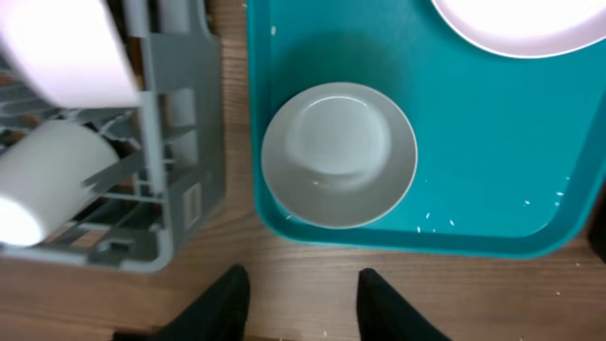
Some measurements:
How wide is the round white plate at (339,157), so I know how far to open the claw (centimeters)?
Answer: 12.6
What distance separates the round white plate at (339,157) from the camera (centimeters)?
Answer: 28.1
